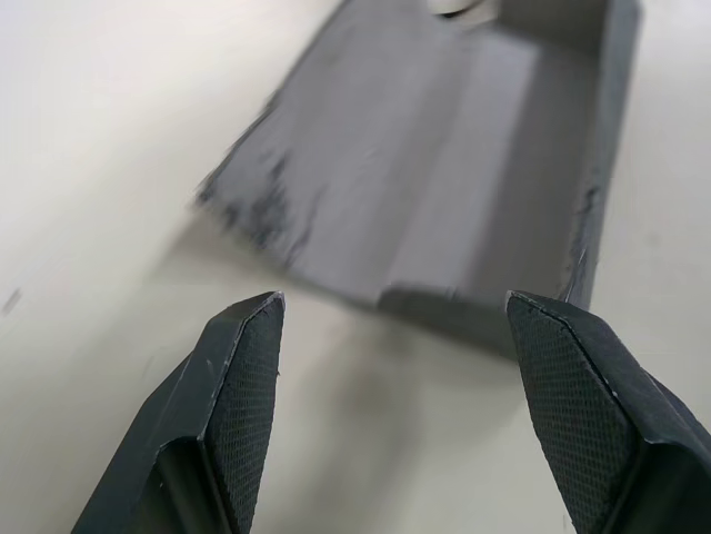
Depth-wise, how much farther is the surface at [421, 429] than the surface at [532, 298]? Give it in centimetres. Tell me briefly. That's about 2.9 cm.
Depth-wise, how much farther is the surface at [354, 184] than the surface at [238, 503]? Give it in centimetres. Tell me briefly. That's about 9.2 cm.
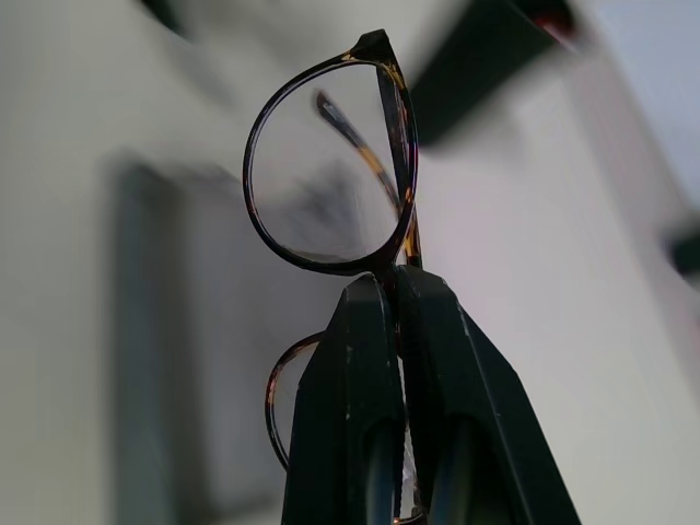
Depth-wise, how much farther is the surface at [446, 62] than the surface at [384, 345]? Give it in centimetres. Tell me briefly. That's about 18.5 cm.
